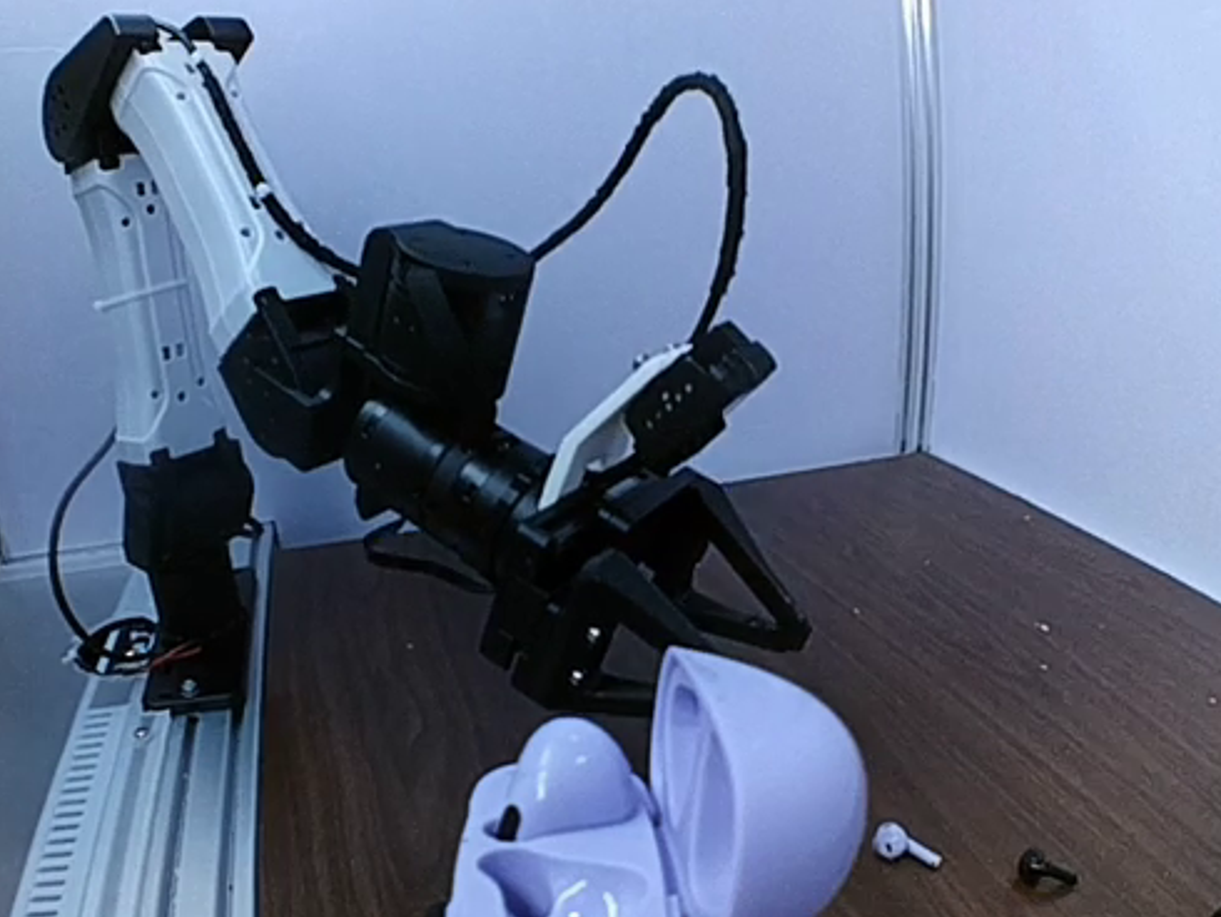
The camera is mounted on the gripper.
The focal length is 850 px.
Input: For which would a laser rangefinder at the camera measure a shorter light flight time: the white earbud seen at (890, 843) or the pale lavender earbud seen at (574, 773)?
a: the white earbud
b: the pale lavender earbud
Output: b
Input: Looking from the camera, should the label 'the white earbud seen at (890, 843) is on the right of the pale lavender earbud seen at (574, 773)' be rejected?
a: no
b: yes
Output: a
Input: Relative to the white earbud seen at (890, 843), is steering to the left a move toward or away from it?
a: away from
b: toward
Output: a
